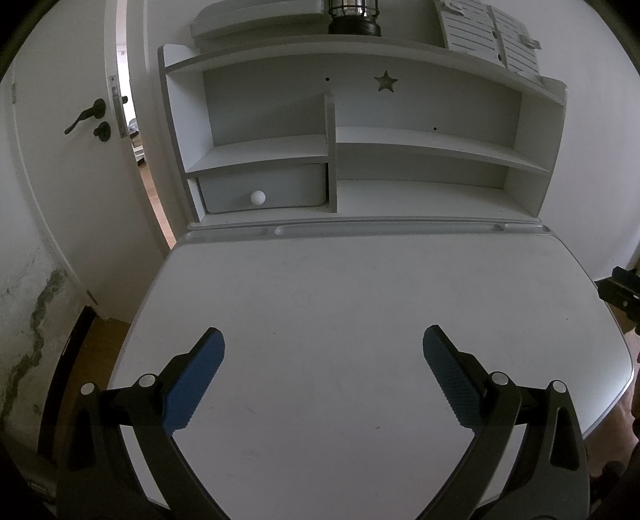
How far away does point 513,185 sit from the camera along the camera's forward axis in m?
0.471

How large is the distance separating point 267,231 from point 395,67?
40.7cm

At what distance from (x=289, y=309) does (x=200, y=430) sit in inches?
6.37

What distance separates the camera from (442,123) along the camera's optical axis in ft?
1.399

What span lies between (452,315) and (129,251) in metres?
0.802

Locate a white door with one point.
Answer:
(72, 168)

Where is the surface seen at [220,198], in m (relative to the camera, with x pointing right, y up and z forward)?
(-0.180, 0.111, 0.407)

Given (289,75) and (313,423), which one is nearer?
(313,423)

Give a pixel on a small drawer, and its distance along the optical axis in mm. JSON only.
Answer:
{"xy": [263, 192], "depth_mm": 402}

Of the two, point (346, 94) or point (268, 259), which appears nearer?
point (268, 259)

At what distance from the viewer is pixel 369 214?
1.342 feet

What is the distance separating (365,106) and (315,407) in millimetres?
497

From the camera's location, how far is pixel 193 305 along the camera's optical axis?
0.889 ft

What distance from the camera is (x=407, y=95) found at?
0.395 metres

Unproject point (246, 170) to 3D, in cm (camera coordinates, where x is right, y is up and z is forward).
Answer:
(-12.2, 14.6, 37.1)

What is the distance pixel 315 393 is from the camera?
194mm

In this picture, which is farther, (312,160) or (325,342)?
(312,160)

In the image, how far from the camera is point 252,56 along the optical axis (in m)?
0.305

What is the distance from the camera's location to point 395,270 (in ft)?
1.012
